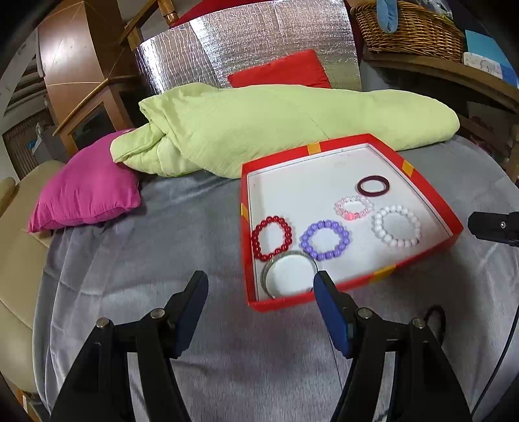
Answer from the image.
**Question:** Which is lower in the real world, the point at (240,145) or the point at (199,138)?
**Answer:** The point at (240,145)

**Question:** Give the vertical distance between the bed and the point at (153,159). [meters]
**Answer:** 0.106 m

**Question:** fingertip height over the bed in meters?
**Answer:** 0.083 m

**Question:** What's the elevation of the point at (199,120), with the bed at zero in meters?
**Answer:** 0.140 m

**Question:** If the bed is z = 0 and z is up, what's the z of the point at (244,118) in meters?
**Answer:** 0.117 m

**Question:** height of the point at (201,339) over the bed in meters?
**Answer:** 0.000 m

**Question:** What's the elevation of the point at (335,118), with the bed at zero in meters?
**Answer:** 0.079 m

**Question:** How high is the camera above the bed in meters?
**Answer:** 0.194 m

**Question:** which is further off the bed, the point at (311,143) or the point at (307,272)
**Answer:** The point at (311,143)

